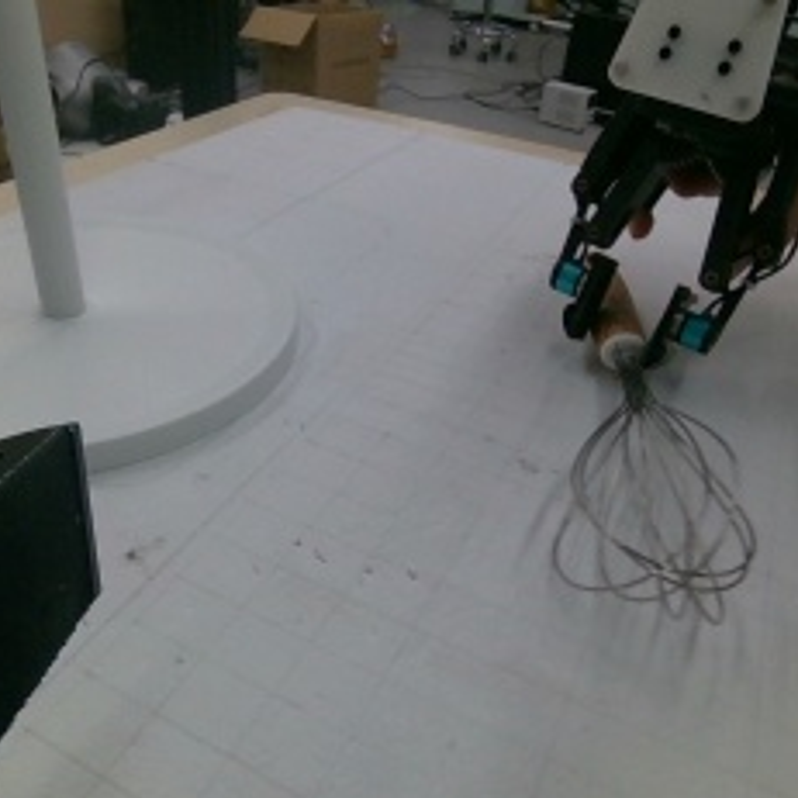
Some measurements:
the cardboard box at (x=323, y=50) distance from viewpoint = 274.7 cm
